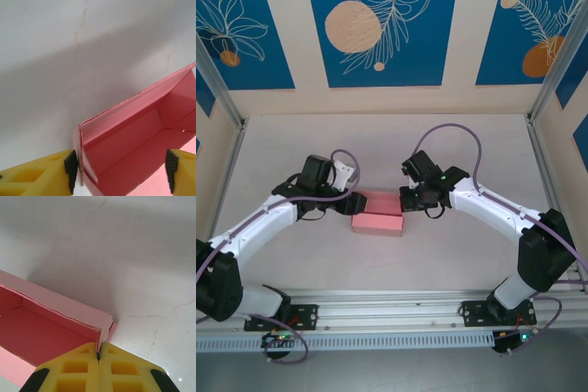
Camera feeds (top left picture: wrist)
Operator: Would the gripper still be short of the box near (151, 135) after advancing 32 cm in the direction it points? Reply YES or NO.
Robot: NO
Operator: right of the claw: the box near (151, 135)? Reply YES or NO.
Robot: YES
